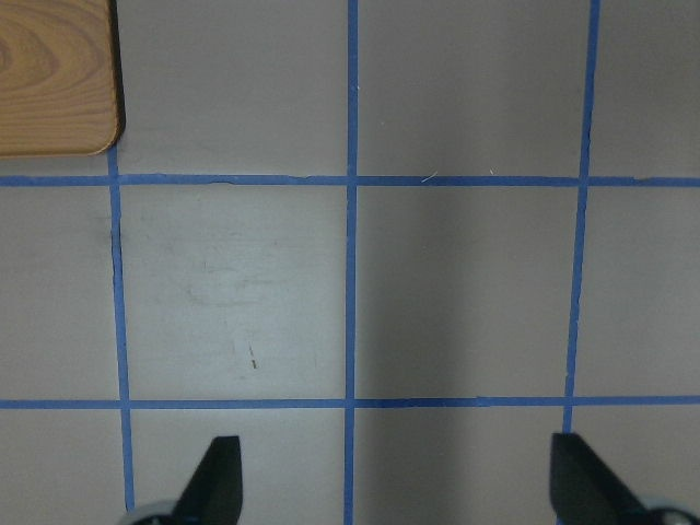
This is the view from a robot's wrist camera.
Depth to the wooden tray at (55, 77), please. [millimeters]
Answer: 495 millimeters
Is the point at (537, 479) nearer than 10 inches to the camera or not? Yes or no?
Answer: No
